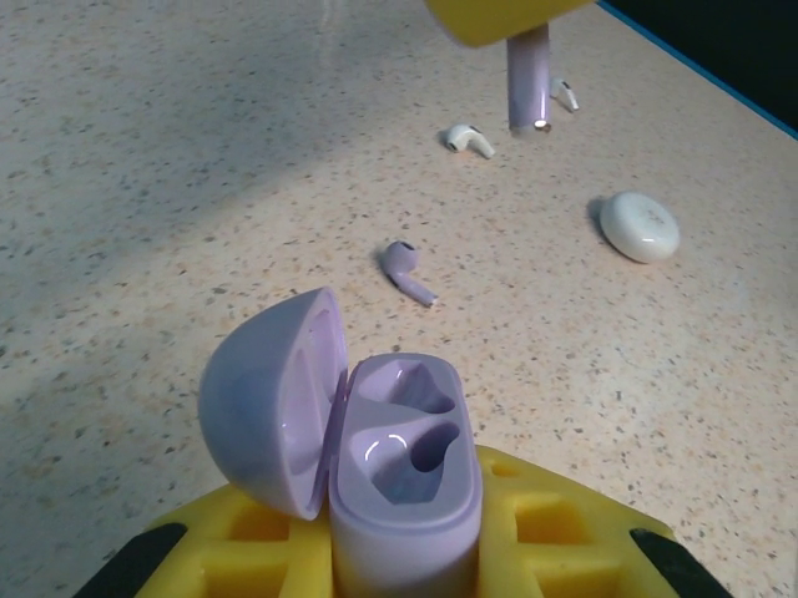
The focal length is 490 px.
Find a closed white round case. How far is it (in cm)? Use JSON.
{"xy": [640, 224], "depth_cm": 28.1}
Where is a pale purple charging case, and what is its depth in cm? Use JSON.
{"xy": [402, 480], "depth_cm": 7.0}
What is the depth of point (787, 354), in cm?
29.0
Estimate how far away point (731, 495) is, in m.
0.22
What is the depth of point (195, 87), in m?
0.25
